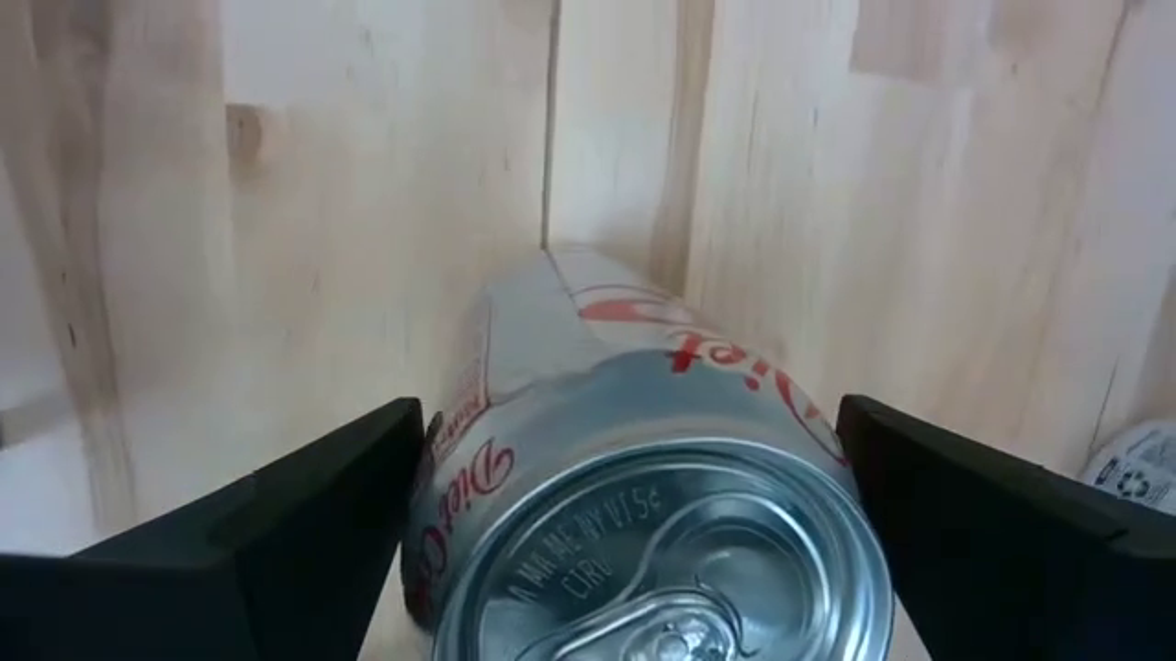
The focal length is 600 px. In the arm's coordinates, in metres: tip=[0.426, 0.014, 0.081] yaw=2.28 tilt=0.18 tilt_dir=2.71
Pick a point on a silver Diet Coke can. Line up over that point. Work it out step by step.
Silver Diet Coke can: pixel (644, 480)
Where the gripper would land: (643, 428)
Offset right in the picture ≈ -0.008 m
Offset up in the picture ≈ 0.008 m, ignoring height (the point only appears below the landing spot because of the viewpoint)
Picture right, in the arm's axes = (cos(yaw), sin(yaw)) = (cos(2.28), sin(2.28)) = (-0.651, 0.759)
Picture up, in the arm's axes = (-sin(yaw), cos(yaw)) = (-0.759, -0.651)
Move = offset right · picture right + offset up · picture up = -0.008 · (-0.651, 0.759) + 0.008 · (-0.759, -0.651) = (-0.001, -0.011) m
Goal = tip + move = (0.426, 0.014) + (-0.001, -0.011) = (0.425, 0.003) m
Distance to move = √((-0.001)² + (-0.011)²) = 0.011 m
Lined up before the move (within 0.02 m)? 0.011 < 0.02, so yes
